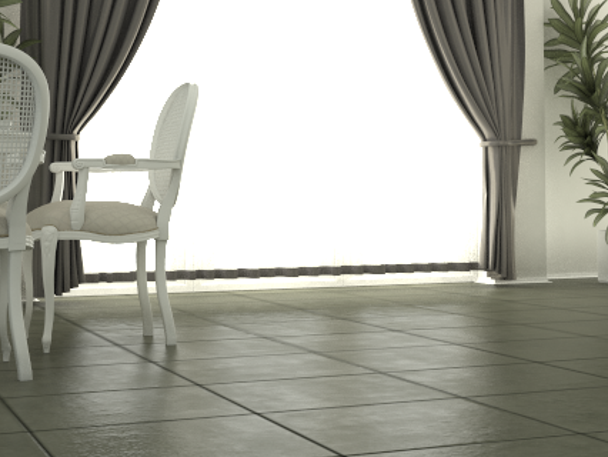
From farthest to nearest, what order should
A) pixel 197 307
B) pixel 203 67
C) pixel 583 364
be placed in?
pixel 203 67 → pixel 197 307 → pixel 583 364

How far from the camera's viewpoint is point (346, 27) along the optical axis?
798 cm

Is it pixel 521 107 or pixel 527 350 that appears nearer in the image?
pixel 527 350

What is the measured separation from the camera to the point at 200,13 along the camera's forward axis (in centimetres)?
761

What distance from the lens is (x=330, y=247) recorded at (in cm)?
797

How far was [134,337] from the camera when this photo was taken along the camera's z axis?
5.35m

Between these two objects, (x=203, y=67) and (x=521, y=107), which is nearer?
(x=203, y=67)

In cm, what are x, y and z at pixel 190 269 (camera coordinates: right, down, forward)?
(-67, 24, 763)

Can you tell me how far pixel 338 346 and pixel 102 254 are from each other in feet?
9.57

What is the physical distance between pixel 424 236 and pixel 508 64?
125cm

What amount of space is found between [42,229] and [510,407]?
2147mm

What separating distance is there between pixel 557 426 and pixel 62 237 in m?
2.34

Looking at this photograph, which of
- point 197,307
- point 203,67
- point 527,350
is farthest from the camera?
point 203,67

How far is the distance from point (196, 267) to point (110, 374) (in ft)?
11.4

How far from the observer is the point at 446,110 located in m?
8.17

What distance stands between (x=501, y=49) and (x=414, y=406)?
5029 millimetres

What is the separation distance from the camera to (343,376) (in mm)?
4096

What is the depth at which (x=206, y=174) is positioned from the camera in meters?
7.68

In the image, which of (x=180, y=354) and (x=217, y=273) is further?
(x=217, y=273)

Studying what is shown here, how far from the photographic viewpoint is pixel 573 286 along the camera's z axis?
8118 millimetres

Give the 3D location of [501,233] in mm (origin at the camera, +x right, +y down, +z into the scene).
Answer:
(1268, 33, 8042)

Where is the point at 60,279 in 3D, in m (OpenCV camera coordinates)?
(-1.35, 0.28, 7.16)

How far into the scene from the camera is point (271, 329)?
18.5ft
